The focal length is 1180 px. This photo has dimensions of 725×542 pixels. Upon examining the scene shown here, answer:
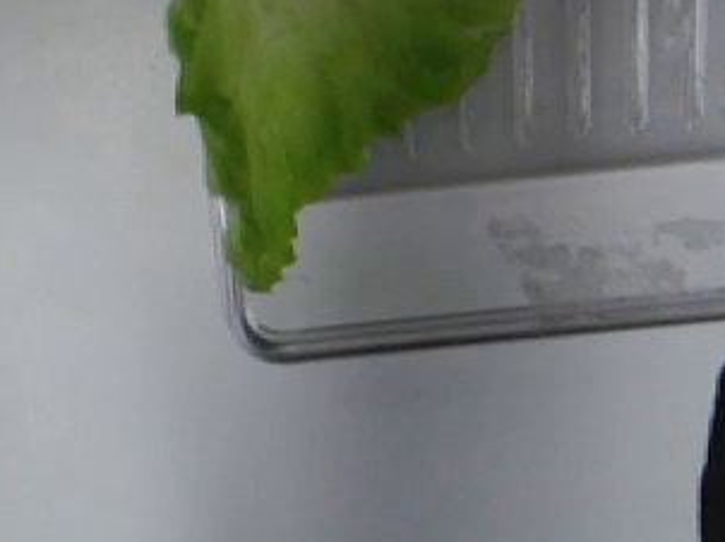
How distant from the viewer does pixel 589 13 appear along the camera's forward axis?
233 mm

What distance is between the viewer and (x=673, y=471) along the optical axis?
0.277 meters

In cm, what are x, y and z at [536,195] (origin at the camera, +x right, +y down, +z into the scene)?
(3.5, -1.6, 24.7)

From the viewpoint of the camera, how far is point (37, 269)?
9.53 inches

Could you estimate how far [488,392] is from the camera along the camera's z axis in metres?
0.264

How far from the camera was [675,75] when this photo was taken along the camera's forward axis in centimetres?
24.0

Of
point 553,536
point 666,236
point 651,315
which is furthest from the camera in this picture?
point 553,536

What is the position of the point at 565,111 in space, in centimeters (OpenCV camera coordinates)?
(4.0, -3.2, 24.0)

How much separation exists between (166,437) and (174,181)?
2.34 inches

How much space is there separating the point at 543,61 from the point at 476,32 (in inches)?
0.68

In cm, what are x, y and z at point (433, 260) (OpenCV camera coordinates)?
(1.5, -0.2, 25.1)

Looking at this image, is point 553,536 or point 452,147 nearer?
point 452,147

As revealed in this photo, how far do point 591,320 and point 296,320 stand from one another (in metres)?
0.071

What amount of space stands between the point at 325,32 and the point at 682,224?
0.266 feet

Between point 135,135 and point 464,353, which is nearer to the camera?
point 135,135

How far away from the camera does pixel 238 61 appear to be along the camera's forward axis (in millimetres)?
177

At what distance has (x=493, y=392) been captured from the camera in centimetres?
26.5

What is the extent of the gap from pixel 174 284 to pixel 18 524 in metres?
0.068

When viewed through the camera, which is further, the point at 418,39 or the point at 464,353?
the point at 464,353

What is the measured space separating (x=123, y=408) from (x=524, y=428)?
0.087 meters

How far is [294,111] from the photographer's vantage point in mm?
217

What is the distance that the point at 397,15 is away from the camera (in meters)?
0.222

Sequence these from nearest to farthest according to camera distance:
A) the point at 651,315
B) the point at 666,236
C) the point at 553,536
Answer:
the point at 651,315, the point at 666,236, the point at 553,536
